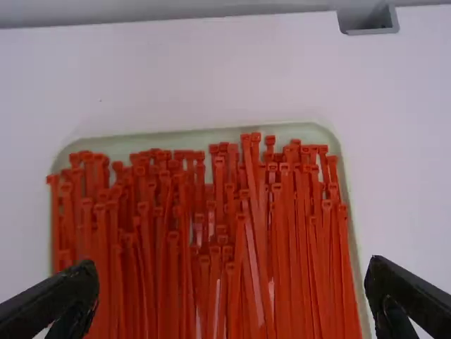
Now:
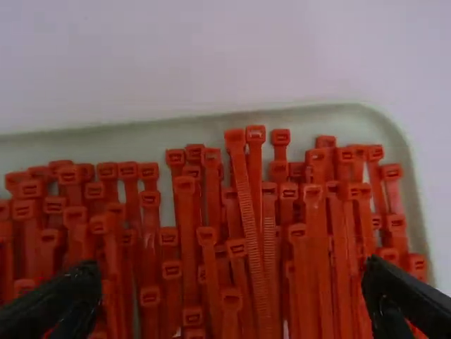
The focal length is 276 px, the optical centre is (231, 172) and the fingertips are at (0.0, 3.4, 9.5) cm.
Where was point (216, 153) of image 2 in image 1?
[235, 146]
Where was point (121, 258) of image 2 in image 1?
[185, 197]
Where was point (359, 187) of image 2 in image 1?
[311, 166]
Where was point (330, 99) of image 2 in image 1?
[297, 119]
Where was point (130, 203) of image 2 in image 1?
[189, 171]
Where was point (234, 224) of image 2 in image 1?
[243, 182]
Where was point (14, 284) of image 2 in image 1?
[137, 204]
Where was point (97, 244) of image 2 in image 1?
[174, 189]
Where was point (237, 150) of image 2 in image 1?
[246, 144]
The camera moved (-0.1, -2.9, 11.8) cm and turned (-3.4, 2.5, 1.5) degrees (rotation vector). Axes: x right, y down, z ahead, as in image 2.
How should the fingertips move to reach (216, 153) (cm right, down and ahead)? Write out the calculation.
Same point in image 1: (235, 146)
Lens distortion: small
Corrected for the turn = (235, 146) rotated by (3.4, -2.5, -1.5) degrees = (222, 129)
Shift in y = 129 − 153 = -24 px
Pixels from centre = 129 − 172 = -43 px
Depth = (focal length × move down − pixels from centre × move ahead) / shift = (276 × (-2.9) − (-43) × 11.8) / (-24) = (-800.4 − (-507.4)) / (-24) = -293 / (-24) = 12.2 cm
Right of the camera = (x − centre x) × depth / focal length = (216 − 231) × 12.2 / 276 = -0.7 cm
Down from the camera = (y − centre y) × depth / focal length = (153 − 172) × 12.2 / 276 = -0.8 cm
Offset = (right, down, depth) − fingertips = (-0.7, -0.8, 12.2) − (0.0, 3.4, 9.5) = (-0.7, -4.2, 2.7) cm
Is that point where the fingertips would close? no
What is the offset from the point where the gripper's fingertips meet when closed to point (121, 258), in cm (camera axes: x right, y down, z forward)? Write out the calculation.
Same point in image 1: (185, 197)
Lens distortion: small
Corrected for the turn = (185, 197) rotated by (3.4, -2.5, -1.5) degrees = (173, 182)
Shift in y = 182 − 258 = -76 px
Pixels from centre = 182 − 172 = 10 px
Depth = (focal length × move down − pixels from centre × move ahead) / shift = (276 × (-2.9) − 10 × 11.8) / (-76) = (-800.4 − 118) / (-76) = -918.4 / (-76) = 12.1 cm
Right of the camera = (x − centre x) × depth / focal length = (121 − 231) × 12.1 / 276 = -4.8 cm
Down from the camera = (y − centre y) × depth / focal length = (258 − 172) × 12.1 / 276 = 3.8 cm
Offset = (right, down, depth) − fingertips = (-4.8, 3.8, 12.1) − (0.0, 3.4, 9.5) = (-4.8, 0.4, 2.6) cm
Is that point where the fingertips would close? no
